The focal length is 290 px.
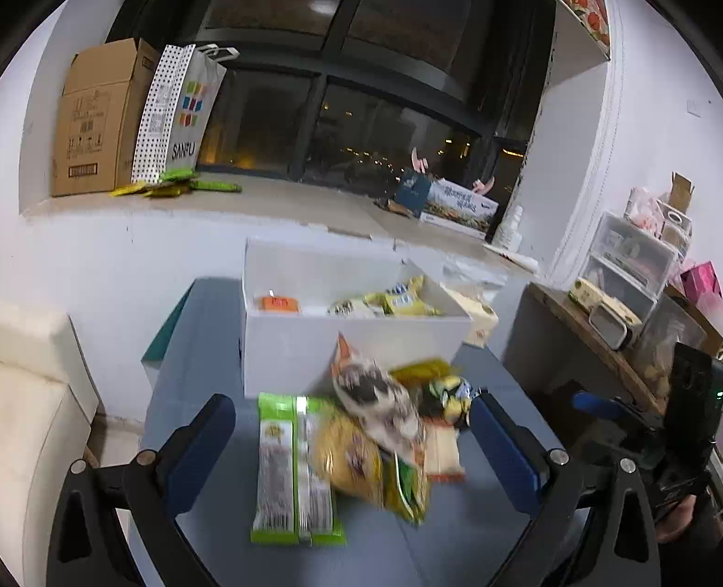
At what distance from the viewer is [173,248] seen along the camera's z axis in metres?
0.45

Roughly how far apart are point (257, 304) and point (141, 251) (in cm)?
27.6

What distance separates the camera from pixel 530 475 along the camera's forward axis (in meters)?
0.06

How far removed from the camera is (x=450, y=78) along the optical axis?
893mm

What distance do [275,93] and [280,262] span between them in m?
0.77

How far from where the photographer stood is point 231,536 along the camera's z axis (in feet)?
0.49

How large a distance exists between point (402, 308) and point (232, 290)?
302 millimetres

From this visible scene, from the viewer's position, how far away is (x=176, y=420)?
9.06 inches

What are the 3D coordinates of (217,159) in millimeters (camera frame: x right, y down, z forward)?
(-512, -494, 857)

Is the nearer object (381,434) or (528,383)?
(381,434)

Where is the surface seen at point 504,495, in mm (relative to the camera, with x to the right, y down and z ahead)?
(176, 239, 247)

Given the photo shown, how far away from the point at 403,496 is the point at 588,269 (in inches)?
39.17

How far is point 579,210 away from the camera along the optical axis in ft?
2.18

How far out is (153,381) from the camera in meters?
0.56

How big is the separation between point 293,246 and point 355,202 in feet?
1.62

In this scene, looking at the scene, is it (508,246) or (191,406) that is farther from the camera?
(508,246)

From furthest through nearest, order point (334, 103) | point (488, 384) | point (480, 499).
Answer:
point (334, 103) > point (488, 384) > point (480, 499)

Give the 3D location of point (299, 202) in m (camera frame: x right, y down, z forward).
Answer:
(-0.147, -0.219, 0.651)

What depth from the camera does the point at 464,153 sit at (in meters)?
1.09

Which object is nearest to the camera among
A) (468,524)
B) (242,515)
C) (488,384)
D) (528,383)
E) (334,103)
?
(242,515)

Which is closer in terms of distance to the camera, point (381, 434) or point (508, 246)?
point (381, 434)

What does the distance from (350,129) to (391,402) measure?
0.99 meters

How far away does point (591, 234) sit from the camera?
2.369ft
